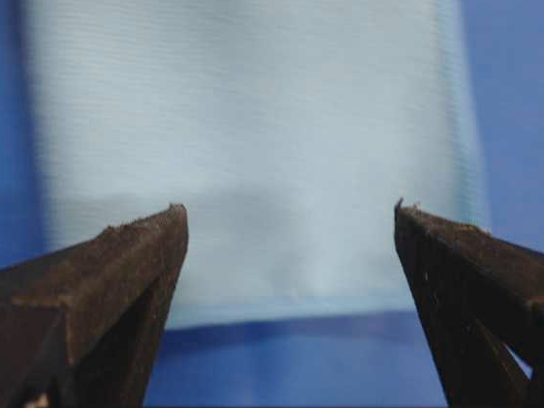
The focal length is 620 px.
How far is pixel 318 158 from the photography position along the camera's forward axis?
0.682 feet

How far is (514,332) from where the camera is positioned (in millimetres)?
93

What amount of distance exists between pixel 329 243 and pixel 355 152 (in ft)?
0.11

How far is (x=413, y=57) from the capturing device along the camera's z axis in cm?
21.7

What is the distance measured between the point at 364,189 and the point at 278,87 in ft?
0.15

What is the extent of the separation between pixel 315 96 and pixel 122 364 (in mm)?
119

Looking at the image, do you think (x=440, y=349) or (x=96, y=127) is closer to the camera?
(x=440, y=349)

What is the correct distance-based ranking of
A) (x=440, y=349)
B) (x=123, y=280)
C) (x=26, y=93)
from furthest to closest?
1. (x=26, y=93)
2. (x=440, y=349)
3. (x=123, y=280)

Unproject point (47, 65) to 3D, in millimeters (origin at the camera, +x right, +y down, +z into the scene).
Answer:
(-71, -44, 192)

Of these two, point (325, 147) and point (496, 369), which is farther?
point (325, 147)

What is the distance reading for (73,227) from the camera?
0.628ft

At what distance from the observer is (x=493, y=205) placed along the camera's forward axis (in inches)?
8.62

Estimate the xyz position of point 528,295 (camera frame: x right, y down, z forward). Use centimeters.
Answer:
(3.8, 1.3, 9.0)

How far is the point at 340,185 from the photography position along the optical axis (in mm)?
209

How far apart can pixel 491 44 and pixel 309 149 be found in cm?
7.9

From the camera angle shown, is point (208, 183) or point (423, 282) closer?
point (423, 282)

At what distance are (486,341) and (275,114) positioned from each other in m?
0.11

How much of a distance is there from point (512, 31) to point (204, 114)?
0.12 m

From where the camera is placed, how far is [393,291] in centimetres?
21.0

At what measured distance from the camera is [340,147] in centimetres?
21.0

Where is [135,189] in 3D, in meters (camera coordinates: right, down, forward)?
(-0.044, -0.005, 0.195)

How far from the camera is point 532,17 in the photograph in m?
0.23

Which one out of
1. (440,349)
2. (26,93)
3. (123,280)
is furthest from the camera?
(26,93)
